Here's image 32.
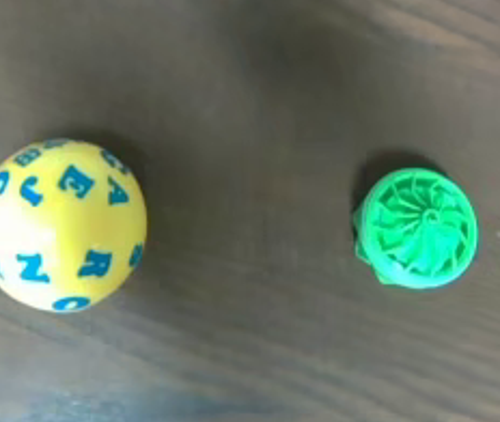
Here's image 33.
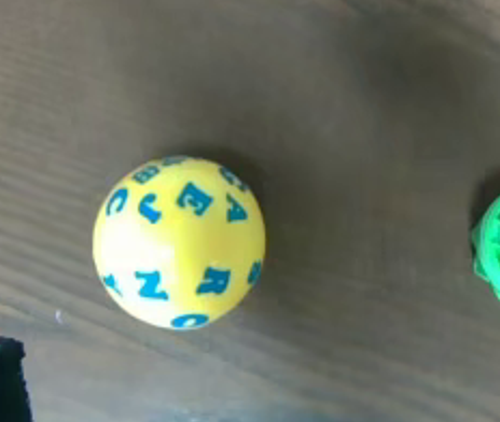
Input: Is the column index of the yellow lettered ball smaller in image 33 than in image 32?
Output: no
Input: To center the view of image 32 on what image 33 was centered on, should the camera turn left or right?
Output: left
